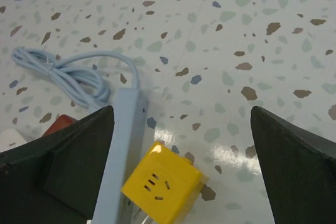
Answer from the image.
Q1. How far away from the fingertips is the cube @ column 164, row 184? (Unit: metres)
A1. About 0.112 m.

